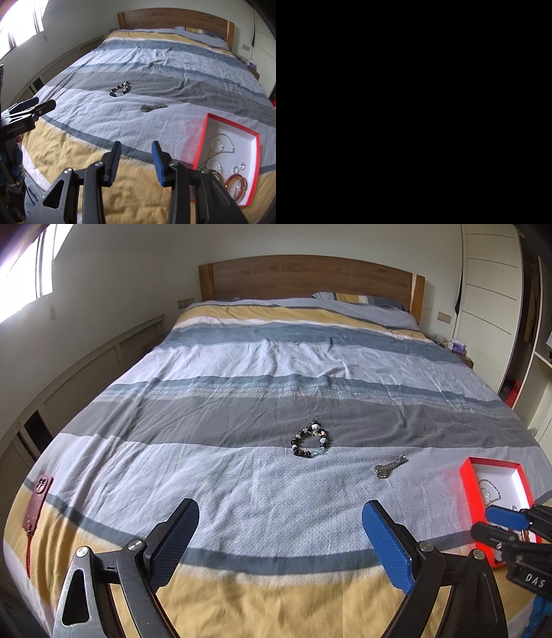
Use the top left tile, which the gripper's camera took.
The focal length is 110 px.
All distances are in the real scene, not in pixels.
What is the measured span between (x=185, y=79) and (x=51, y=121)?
0.578 metres

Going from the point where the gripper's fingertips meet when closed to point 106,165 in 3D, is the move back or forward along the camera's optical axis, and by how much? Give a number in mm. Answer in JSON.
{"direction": "back", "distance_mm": 52}

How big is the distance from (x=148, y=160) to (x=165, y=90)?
9.53 inches

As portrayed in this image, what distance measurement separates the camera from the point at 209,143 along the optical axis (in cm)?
21.2

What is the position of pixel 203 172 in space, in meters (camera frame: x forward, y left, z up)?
(0.064, -0.054, -0.045)

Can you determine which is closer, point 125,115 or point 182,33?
point 125,115

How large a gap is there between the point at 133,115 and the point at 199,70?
1.413 ft

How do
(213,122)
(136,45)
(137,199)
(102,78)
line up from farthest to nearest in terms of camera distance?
1. (136,45)
2. (102,78)
3. (213,122)
4. (137,199)

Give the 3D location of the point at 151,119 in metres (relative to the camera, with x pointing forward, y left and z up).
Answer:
(0.283, -0.040, -0.010)

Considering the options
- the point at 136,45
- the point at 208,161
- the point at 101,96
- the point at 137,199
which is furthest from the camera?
the point at 136,45

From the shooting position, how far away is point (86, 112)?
1.093ft

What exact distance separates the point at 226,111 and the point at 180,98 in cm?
17.2

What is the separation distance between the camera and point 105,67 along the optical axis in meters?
0.545

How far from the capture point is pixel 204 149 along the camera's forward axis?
0.676 ft

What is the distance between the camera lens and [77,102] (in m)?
0.374

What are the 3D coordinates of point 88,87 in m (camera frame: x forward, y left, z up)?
(0.429, 0.213, 0.127)

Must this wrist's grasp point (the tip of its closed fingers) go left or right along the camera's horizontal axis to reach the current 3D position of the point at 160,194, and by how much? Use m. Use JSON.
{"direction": "right", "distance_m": 0.046}

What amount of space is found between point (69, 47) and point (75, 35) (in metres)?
0.242

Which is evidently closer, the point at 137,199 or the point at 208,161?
the point at 137,199

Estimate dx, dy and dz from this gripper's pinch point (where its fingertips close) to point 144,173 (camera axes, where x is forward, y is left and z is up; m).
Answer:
(0.066, -0.015, -0.082)

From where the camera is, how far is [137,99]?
339 millimetres

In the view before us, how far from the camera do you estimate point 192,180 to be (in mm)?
63

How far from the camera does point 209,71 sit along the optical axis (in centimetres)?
43.0

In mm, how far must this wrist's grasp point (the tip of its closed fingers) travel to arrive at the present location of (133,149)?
112

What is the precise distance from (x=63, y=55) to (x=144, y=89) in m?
1.503

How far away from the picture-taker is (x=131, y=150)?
233 millimetres

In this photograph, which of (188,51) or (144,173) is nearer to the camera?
(144,173)
